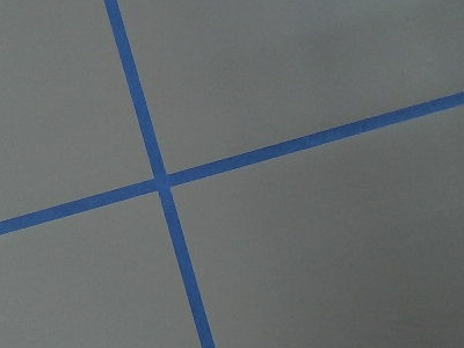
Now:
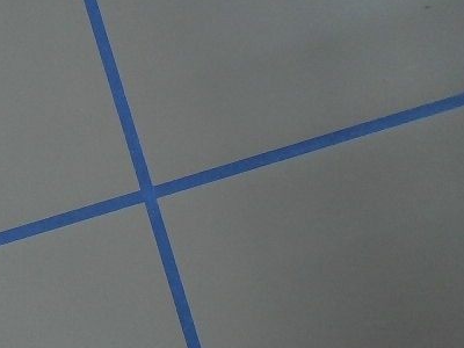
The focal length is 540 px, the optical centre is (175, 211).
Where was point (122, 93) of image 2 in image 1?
[137, 80]
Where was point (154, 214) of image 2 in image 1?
[168, 203]
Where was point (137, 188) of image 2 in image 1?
[150, 177]
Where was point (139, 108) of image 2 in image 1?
[154, 95]
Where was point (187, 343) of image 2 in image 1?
[198, 334]
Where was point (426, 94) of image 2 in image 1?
[445, 86]
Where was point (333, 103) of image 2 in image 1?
[351, 94]
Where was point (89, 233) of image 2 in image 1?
[102, 221]
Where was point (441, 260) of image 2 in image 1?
[457, 254]
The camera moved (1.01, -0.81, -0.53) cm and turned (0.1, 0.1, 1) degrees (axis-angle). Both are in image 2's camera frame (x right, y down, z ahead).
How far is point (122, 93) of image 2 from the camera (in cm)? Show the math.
Same point in image 1: (137, 80)
Lens distortion: small
Corrected for the turn = (137, 80) rotated by (-0.1, -0.1, -1) degrees = (134, 82)
Shift in x = 134 − 122 = 12 px
Pixels from centre = 134 − 175 = -41 px
Depth = (focal length × move right − pixels from centre × move ahead) ÷ shift = (540 × 1.01 − (-41) × (-0.53)) ÷ 12 = (545.4 − 21.73) ÷ 12 = 523.67 ÷ 12 = 43.6 cm
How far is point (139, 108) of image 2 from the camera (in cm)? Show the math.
Same point in image 1: (154, 95)
Lens distortion: small
Corrected for the turn = (154, 95) rotated by (-0.1, -0.1, -1) degrees = (151, 96)
Shift in x = 151 − 139 = 12 px
Pixels from centre = 151 − 175 = -24 px
Depth = (focal length × move right − pixels from centre × move ahead) ÷ shift = (540 × 1.01 − (-24) × (-0.53)) ÷ 12 = (545.4 − 12.72) ÷ 12 = 532.68 ÷ 12 = 44.4 cm
